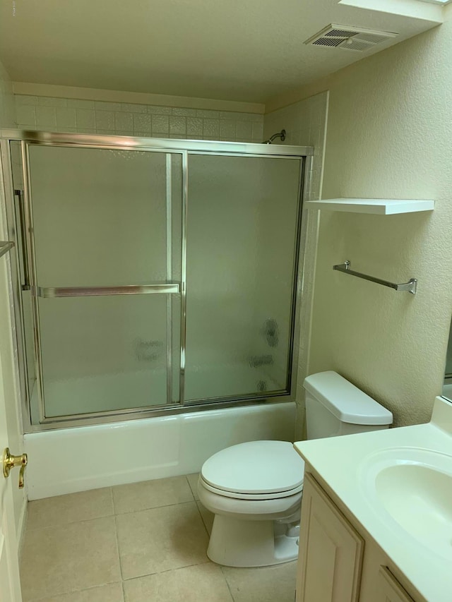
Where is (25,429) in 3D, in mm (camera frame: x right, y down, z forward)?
(-1008, 645, 2293)

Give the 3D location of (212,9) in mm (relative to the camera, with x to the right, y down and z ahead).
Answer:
(-42, -930, 1457)

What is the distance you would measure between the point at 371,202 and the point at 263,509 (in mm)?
1248

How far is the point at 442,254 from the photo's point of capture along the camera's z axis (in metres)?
1.55

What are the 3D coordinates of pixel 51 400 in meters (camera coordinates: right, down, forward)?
(-0.90, 0.52, 2.37)

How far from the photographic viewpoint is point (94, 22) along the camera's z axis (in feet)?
5.24

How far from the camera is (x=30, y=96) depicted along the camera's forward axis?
102 inches

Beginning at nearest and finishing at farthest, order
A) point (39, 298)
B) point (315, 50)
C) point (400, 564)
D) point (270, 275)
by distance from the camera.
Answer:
point (400, 564) < point (315, 50) < point (39, 298) < point (270, 275)

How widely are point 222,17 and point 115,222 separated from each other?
1.16 metres

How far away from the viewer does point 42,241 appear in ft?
7.20

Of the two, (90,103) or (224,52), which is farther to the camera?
(90,103)

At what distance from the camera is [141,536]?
6.93 feet

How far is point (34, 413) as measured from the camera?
232 cm

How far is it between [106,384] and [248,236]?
114cm

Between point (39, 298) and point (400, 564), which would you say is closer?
point (400, 564)

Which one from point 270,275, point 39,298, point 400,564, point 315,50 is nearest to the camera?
point 400,564

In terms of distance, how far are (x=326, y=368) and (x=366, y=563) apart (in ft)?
4.29

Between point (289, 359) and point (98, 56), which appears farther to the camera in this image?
point (289, 359)

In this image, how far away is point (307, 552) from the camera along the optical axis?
4.52ft

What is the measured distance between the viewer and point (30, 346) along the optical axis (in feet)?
7.42

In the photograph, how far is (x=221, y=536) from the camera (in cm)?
196

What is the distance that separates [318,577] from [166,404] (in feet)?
4.60

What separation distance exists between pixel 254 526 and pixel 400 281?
3.89 ft
